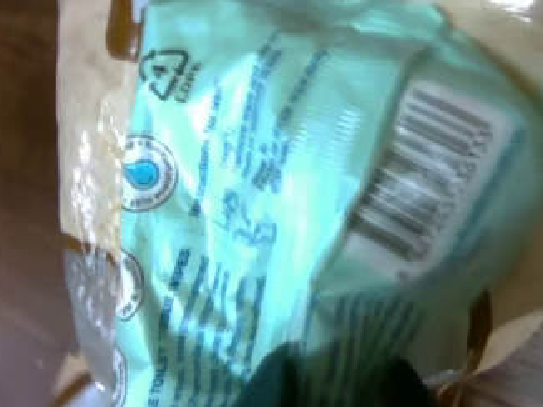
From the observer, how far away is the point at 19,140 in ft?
0.859

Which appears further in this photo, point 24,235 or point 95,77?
point 24,235

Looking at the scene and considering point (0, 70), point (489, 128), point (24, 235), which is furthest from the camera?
point (24, 235)

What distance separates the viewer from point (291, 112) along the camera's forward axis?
0.087m

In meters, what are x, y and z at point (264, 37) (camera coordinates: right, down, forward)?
(-0.001, -0.028, 0.090)

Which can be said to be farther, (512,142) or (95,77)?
(95,77)

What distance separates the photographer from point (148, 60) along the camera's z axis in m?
0.100

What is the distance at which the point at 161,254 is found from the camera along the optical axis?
10.3 centimetres

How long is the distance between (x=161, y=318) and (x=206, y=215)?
0.021 metres

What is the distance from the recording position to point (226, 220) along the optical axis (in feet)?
0.315

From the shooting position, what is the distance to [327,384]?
86 mm

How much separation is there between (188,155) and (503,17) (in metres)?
0.063

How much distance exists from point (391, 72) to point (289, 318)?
0.140 feet

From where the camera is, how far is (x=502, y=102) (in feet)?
0.260

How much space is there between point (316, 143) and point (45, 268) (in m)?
0.235

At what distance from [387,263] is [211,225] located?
0.032m

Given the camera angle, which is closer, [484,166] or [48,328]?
[484,166]

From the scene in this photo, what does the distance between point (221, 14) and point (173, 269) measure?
0.152 ft

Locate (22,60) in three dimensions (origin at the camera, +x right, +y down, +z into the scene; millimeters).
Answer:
(-100, -59, 235)

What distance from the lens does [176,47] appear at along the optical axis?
0.097 m

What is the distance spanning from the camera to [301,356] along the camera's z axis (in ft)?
0.285

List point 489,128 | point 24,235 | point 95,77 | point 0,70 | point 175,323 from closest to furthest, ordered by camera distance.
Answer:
point 489,128 → point 175,323 → point 95,77 → point 0,70 → point 24,235

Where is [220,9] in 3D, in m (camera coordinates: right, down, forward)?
(-0.009, -0.034, 0.095)
